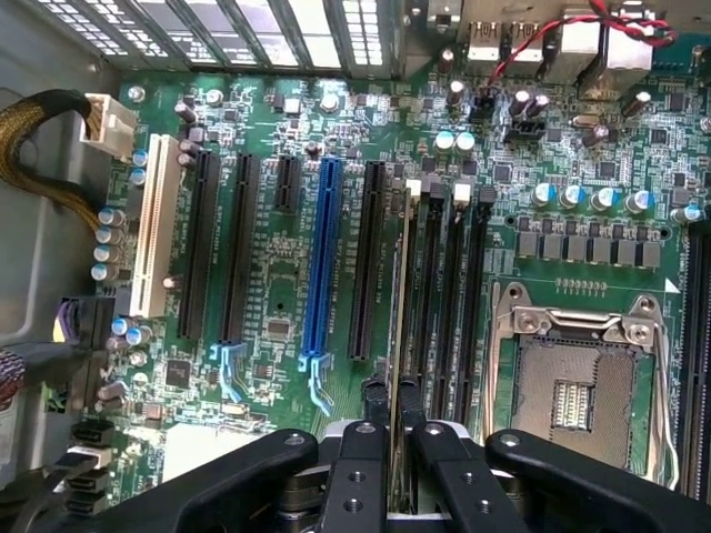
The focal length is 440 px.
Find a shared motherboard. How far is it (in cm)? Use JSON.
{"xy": [309, 238], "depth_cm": 20.8}
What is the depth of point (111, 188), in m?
0.22
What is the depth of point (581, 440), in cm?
18.7
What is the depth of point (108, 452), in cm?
21.0
